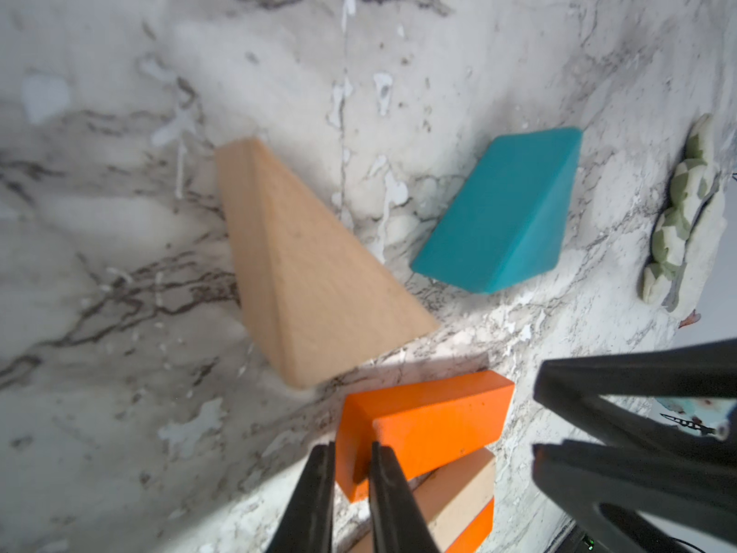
Q1. What is the distance between the camera and the spot at <150, 412> in cm? A rough figure will do.
A1. 7 cm

Q2. The spot at <439, 243> — depth in cm? A rough figure will do.
A2. 10 cm

Q3. Could you estimate how far the spot at <178, 533> is from the camera in cm? A rough figure will do.
A3. 8 cm

Q4. Do you think the spot at <696, 440> or the spot at <284, 145> is closer to the camera?
A4. the spot at <284, 145>

